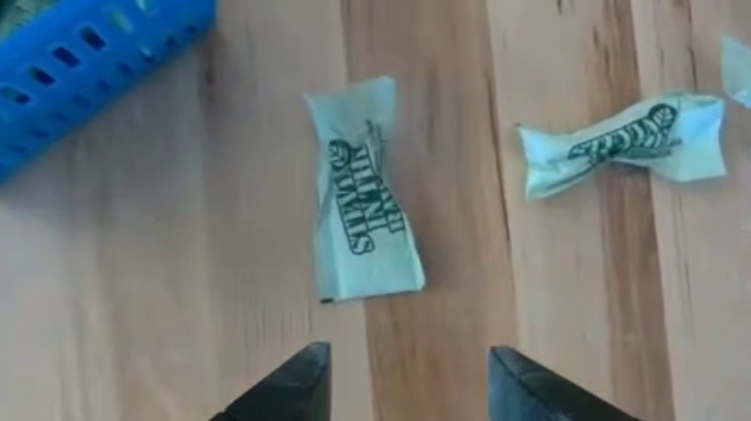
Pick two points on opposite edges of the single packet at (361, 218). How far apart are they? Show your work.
Real size ≈ 5.9 cm
Opposite edges: (345, 89), (372, 296)
Size in pixels = √((372 − 345)² + (296 − 89)²) = 209 px
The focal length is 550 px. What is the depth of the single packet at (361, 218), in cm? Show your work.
Distance from the camera = focal length × real size ÷ size in pixels = 550 × 5.9 ÷ 209 = 15.5 cm
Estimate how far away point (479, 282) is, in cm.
16.1
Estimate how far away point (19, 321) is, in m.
0.16
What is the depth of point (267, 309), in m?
0.16
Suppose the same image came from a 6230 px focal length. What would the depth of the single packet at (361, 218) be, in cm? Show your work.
Distance from the camera = focal length × real size ÷ size in pixels = 6230 × 5.9 ÷ 209 = 175.9 cm
